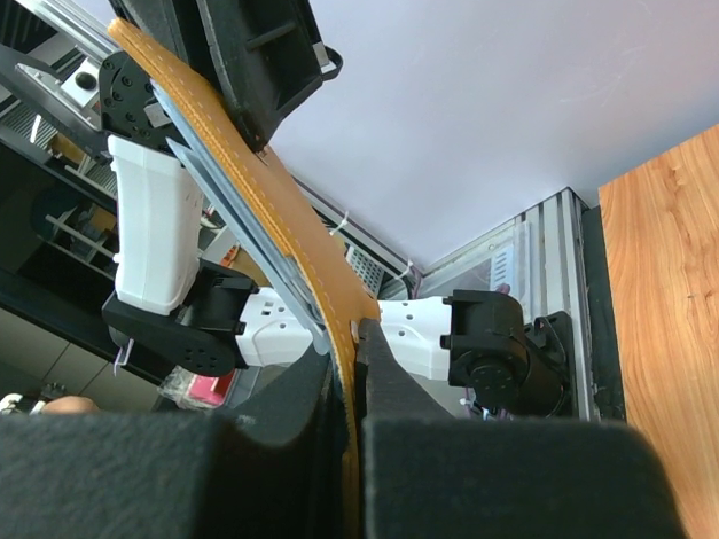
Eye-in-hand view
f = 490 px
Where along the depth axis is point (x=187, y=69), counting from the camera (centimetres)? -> 13.8 cm
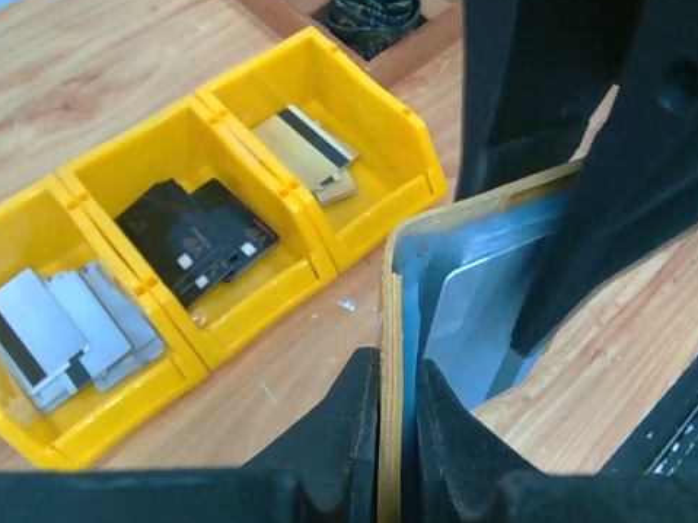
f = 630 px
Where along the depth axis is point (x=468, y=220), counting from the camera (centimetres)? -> 13.6 cm
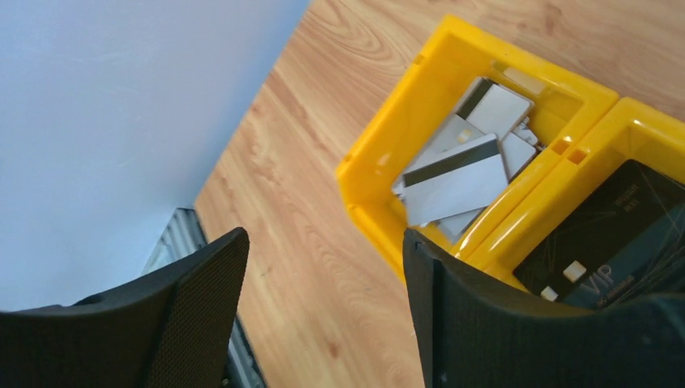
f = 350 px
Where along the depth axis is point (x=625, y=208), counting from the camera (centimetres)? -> 20.9 cm
